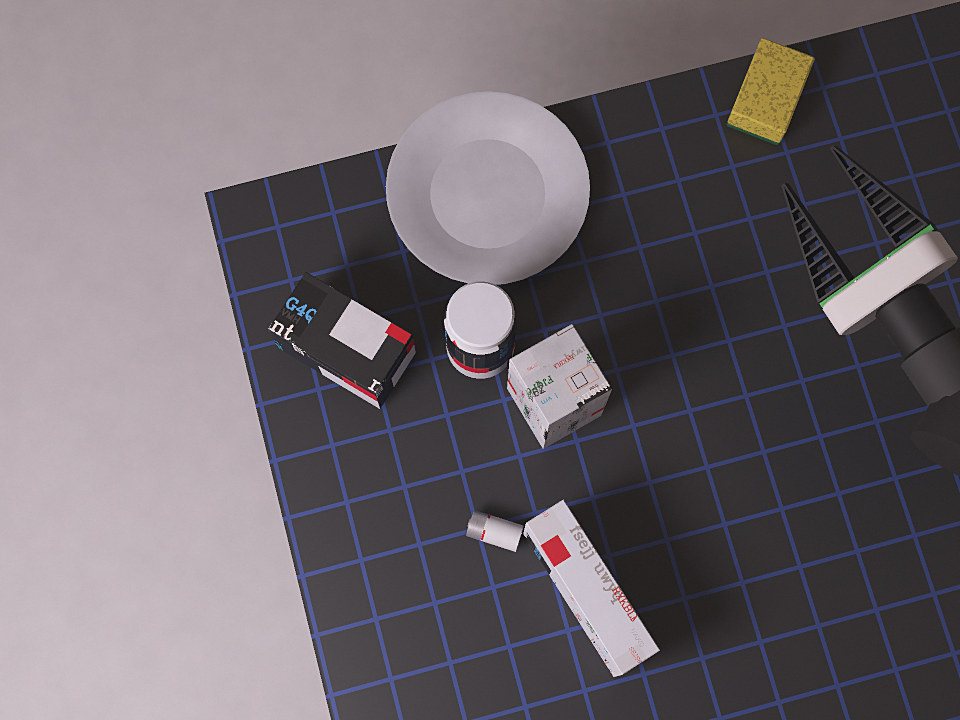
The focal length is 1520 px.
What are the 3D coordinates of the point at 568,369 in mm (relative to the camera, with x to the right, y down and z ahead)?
(79, 9, 1362)

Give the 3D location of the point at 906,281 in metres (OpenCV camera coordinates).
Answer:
(0.356, -0.066, 1.269)

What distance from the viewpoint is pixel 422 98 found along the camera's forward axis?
2304mm

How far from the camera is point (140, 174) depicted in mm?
2276

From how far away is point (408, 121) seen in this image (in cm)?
229.5

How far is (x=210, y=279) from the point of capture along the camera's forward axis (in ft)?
7.348

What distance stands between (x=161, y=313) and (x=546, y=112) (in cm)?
89.8

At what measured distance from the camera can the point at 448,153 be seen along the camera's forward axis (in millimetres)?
1541

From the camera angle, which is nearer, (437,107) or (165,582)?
(437,107)

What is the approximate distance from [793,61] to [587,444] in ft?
1.443

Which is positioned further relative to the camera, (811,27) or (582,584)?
(811,27)

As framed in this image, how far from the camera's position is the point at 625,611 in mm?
1353

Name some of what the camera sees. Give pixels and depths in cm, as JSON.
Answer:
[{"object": "jar", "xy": [480, 329], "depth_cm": 137.0}, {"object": "sponge", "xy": [770, 91], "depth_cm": 152.1}]

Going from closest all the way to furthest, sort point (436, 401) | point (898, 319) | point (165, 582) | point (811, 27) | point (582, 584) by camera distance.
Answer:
point (898, 319)
point (582, 584)
point (436, 401)
point (165, 582)
point (811, 27)

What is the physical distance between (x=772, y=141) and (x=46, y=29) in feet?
4.183

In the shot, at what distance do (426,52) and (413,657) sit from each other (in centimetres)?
116.3

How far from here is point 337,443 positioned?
147.8 cm

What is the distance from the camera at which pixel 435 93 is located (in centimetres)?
230.5
